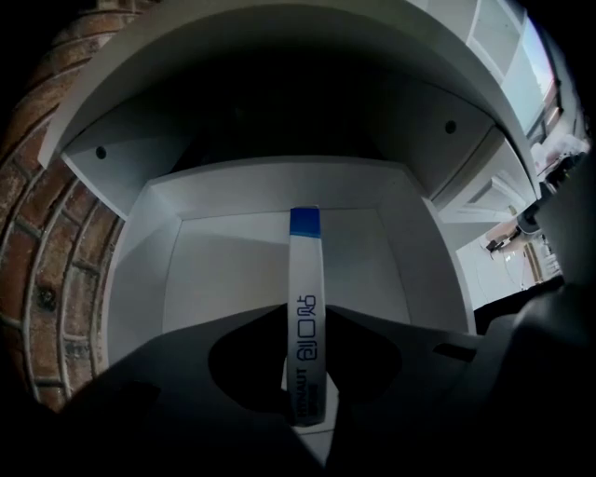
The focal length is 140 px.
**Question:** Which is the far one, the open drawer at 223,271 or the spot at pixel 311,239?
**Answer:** The open drawer at 223,271.

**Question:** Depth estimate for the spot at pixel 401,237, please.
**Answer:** 15.9 cm.

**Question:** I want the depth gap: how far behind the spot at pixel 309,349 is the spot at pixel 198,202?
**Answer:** 8.5 cm.

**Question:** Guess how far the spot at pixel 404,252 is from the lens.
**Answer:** 15.6 cm.

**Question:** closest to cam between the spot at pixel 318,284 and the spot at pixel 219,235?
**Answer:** The spot at pixel 318,284.

